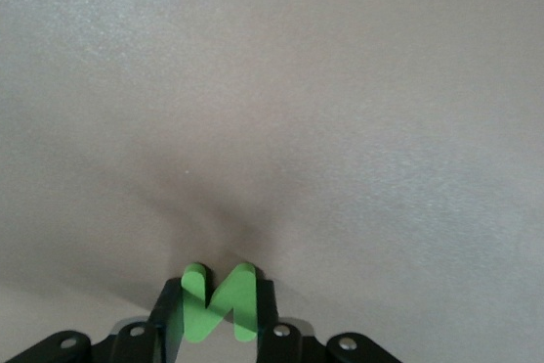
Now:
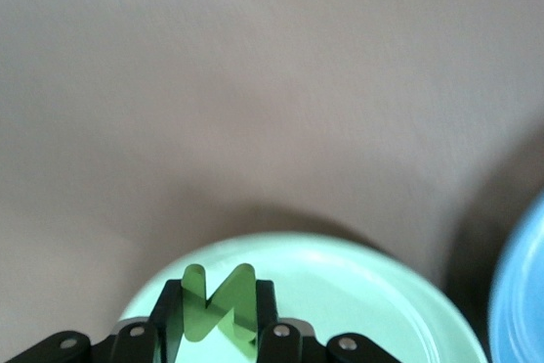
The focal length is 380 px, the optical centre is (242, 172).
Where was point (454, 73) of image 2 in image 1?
out of view
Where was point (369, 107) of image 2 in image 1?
out of view
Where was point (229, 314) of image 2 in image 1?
moved
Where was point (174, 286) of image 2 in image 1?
on the gripper
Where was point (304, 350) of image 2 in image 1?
on the gripper
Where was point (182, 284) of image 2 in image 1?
on the gripper
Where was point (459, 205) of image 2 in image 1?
out of view
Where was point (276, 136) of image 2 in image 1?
out of view
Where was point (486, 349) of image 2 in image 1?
out of view
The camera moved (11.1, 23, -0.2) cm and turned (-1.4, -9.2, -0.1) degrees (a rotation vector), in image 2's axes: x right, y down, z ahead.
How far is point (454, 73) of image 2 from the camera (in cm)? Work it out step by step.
In image 1: out of view, so can't triangulate
Depth ≈ 17.4 cm
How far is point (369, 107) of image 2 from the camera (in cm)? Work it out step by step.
In image 1: out of view, so can't triangulate
Depth ≈ 18.1 cm
